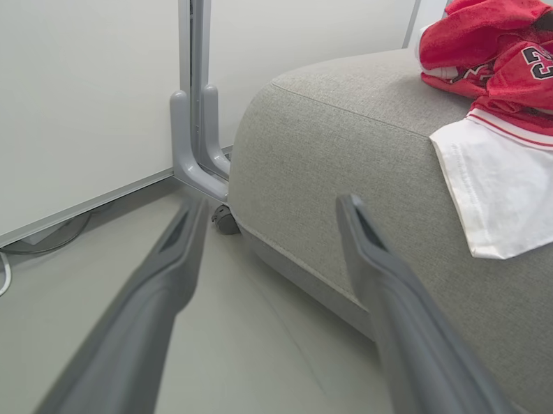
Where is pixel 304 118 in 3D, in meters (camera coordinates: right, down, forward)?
(0.035, -0.106, 0.400)

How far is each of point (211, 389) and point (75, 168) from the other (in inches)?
15.84

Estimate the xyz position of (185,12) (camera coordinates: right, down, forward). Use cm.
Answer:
(-16.0, -34.5, 57.5)

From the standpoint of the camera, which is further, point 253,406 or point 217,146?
point 217,146

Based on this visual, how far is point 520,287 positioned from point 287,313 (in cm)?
34.6

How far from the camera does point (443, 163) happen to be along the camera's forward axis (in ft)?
1.000

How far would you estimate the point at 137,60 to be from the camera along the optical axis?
551 millimetres

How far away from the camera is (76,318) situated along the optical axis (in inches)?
20.17

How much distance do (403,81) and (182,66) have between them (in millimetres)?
420

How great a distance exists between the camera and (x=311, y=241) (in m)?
0.441

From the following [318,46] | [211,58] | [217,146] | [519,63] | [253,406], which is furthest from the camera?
[318,46]

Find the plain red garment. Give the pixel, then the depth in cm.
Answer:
[484, 17], 29.3 cm

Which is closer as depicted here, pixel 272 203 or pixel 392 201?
pixel 392 201

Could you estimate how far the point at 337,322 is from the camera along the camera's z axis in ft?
1.809

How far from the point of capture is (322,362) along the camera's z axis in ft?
1.636

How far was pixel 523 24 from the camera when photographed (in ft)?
0.980

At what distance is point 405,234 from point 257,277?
32.7 centimetres

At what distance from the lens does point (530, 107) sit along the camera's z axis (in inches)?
11.74
